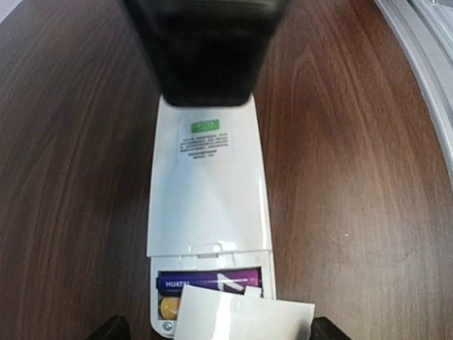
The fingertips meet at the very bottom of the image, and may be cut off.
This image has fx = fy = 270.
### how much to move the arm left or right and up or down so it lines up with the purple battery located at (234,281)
Just 0.6 cm to the right and 1.0 cm up.

